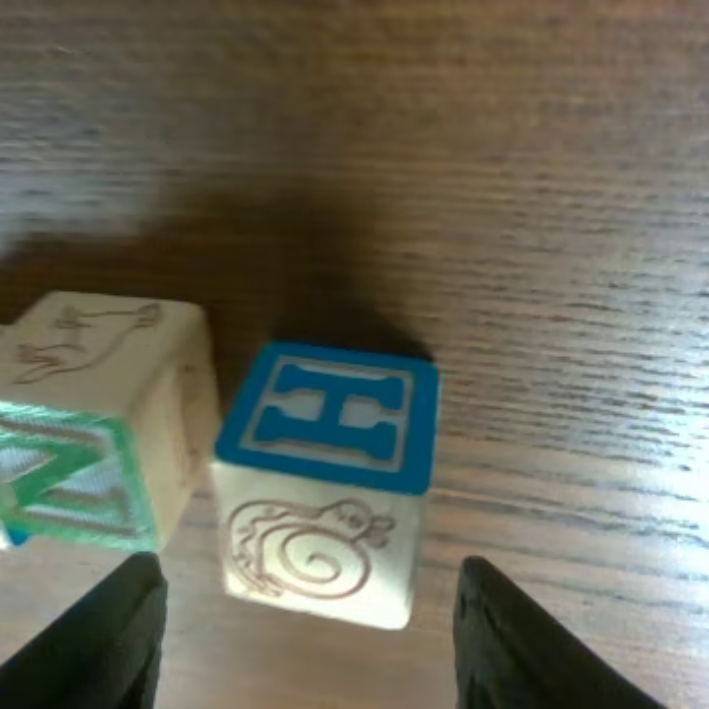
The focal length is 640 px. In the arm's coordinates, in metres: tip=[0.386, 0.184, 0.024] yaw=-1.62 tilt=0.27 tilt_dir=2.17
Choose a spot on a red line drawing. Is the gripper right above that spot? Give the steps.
Red line drawing: pixel (322, 572)
Spot straight below the gripper: (304, 587)
Error right in the image ~ 0.003 m
Error up in the image ~ 0.004 m
Image right, in the arm's axes = (cos(yaw), sin(yaw)) = (cos(-1.62), sin(-1.62)) = (-0.049, -0.999)
Image up, in the arm's axes = (-sin(yaw), cos(yaw)) = (0.999, -0.049)
Move = error right * image right + error up * image up = 0.003 * (-0.049, -0.999) + 0.004 * (0.999, -0.049) = (0.004, -0.003) m
Goal = tip + move = (0.386, 0.184) + (0.004, -0.003) = (0.390, 0.181) m
Distance to move = sqrt(0.004**2 + (-0.003)**2) = 0.005 m
Lined up (within 0.02 m)? 0.005 < 0.02, so yes
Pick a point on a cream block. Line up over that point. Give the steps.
Cream block: pixel (81, 406)
Spot straight below the gripper: (304, 587)
Error right in the image ~ -0.031 m
Error up in the image ~ 0.026 m
Image right, in the arm's axes = (cos(yaw), sin(yaw)) = (cos(-1.62), sin(-1.62)) = (-0.049, -0.999)
Image up, in the arm's axes = (-sin(yaw), cos(yaw)) = (0.999, -0.049)
Move = error right * image right + error up * image up = -0.031 * (-0.049, -0.999) + 0.026 * (0.999, -0.049) = (0.027, 0.030) m
Goal = tip + move = (0.386, 0.184) + (0.027, 0.030) = (0.413, 0.214) m
Distance to move = sqrt(0.027**2 + 0.030**2) = 0.040 m
Lined up to begin with (within 0.02 m)? 0.040 >= 0.02, so no
